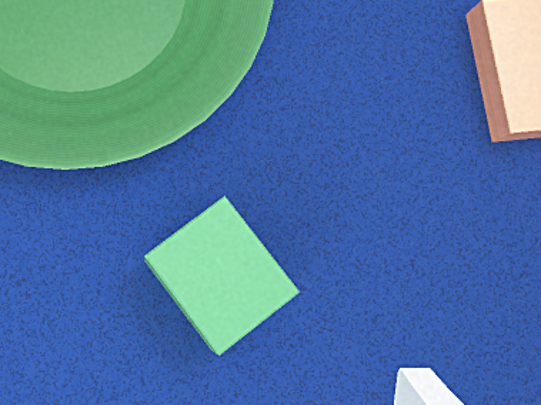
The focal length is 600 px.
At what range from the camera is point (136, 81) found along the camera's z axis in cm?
33.8

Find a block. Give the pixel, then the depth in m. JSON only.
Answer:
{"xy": [220, 275], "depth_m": 0.295}

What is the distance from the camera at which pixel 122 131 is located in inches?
12.67

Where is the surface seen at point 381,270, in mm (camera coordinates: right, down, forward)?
(60, 38, 353)

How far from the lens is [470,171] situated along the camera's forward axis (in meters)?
0.373

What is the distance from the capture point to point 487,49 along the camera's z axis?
373mm

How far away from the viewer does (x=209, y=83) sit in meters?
0.335

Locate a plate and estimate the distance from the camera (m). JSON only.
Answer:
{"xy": [67, 2], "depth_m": 0.340}

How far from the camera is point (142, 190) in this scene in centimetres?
33.4

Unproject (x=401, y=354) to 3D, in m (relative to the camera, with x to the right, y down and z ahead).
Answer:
(0.069, 0.083, 0.347)

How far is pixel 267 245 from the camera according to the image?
1.124ft

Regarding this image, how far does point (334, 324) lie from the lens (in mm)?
342
